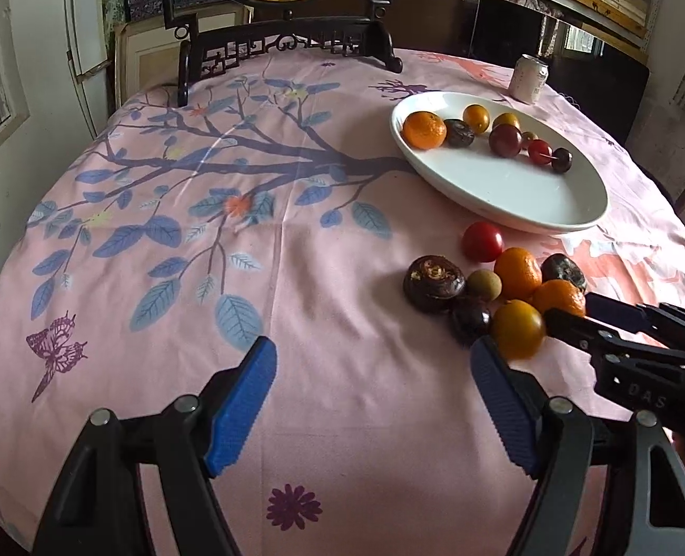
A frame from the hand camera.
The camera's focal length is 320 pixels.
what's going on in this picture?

robot grippers are at a table with a patterned cloth, where small fruits sit in a pile and more are on a plate.

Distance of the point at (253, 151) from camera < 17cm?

nope

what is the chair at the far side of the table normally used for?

sitting on

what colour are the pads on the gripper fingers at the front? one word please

blue

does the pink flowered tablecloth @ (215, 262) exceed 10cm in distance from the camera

yep

